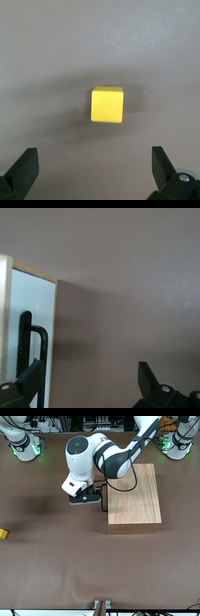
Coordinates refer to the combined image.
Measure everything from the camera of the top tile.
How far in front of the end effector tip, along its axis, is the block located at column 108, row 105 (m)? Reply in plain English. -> 0.150 metres ahead.
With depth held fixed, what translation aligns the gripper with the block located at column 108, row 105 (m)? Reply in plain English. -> Move 0.012 metres right and 0.002 metres up to align with the block located at column 108, row 105.
